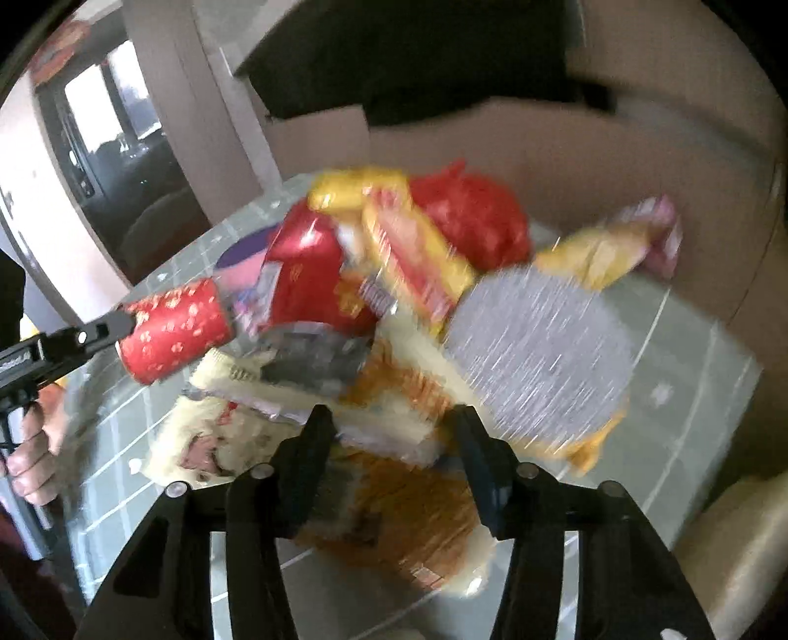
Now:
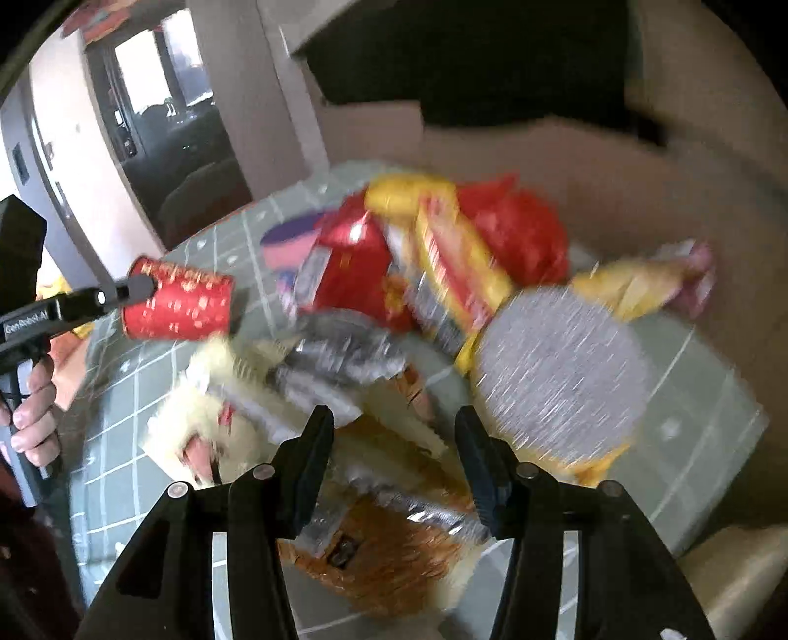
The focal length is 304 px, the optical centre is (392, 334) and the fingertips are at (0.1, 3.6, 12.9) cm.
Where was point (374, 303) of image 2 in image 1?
[330, 308]
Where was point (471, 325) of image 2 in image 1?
[430, 317]
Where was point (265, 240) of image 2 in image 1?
[221, 263]
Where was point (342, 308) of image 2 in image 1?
[297, 320]
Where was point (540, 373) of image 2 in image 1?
[513, 358]
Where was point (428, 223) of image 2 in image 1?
[376, 215]
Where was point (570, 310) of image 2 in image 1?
[536, 289]
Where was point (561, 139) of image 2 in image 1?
[507, 119]
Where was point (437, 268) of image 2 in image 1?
[389, 261]
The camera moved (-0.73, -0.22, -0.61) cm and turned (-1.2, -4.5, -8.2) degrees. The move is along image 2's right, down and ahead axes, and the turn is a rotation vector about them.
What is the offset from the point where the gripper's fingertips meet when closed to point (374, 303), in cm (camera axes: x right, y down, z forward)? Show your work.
Match in image 1: (330, 308)
Lens distortion: small
Corrected for the turn = (330, 308) rotated by (1.2, 4.5, 8.2) degrees = (359, 295)
Disparity in x = 359 - 374 = -15 px
Pixels from centre = 359 - 392 = -33 px
Depth = (focal length · move right - pixels from centre · move ahead) / disparity = (304 · (-0.73) - (-33) · (-0.61)) / (-15) = (-221.92 - 20.13) / (-15) = -242.05 / (-15) = 16.1 cm
Right of the camera = (x - centre x) · depth / focal length = (374 - 392) · 16.1 / 304 = -1.0 cm
Down from the camera = (y - centre y) · depth / focal length = (303 - 334) · 16.1 / 304 = -1.6 cm
Offset = (right, down, depth) - fingertips = (-1.0, -1.6, 16.1) - (0.1, 3.6, 12.9) = (-1.1, -5.2, 3.2) cm
Between the fingers? no
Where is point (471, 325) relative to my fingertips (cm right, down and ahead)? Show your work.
Match in image 1: (430, 317)
Lens distortion: too large to triangulate
Estimated depth ≈ 15.0 cm
Right of the camera = (x - centre x) · depth / focal length = (471 - 392) · 15.0 / 304 = 3.9 cm
Down from the camera = (y - centre y) · depth / focal length = (325 - 334) · 15.0 / 304 = -0.4 cm
Offset = (right, down, depth) - fingertips = (3.9, -0.4, 15.0) - (0.1, 3.6, 12.9) = (3.8, -4.0, 2.1) cm
Between the fingers? no
